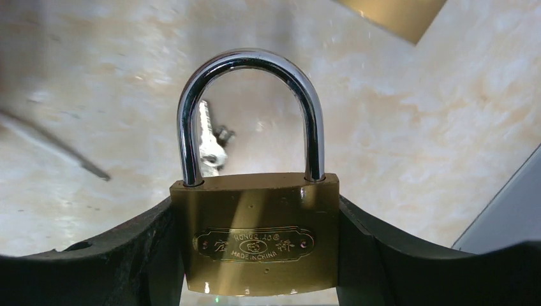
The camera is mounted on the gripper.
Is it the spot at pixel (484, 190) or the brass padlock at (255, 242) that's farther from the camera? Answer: The spot at pixel (484, 190).
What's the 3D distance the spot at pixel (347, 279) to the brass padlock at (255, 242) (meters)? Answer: 0.041 meters.
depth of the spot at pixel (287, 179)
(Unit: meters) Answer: 0.109 meters.
